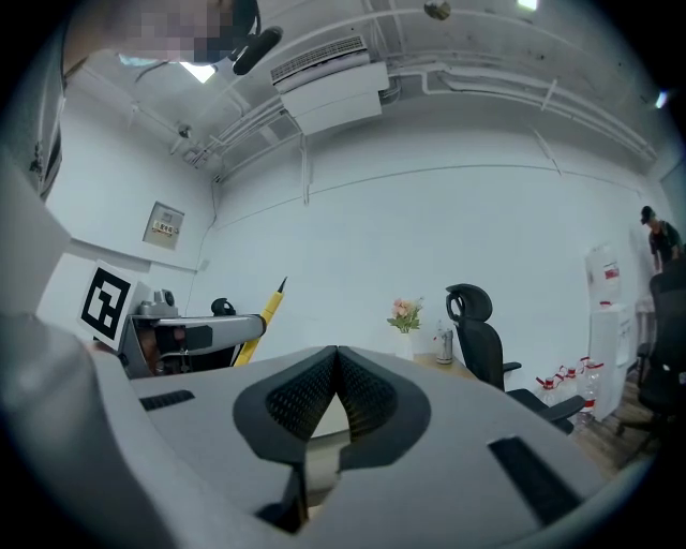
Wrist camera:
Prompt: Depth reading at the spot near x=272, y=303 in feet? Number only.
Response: 0.6

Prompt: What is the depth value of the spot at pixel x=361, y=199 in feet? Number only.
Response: 4.2

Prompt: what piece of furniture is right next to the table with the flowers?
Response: a black office chair

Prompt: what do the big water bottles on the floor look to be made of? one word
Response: plastic

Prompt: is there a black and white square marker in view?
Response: yes, on the left

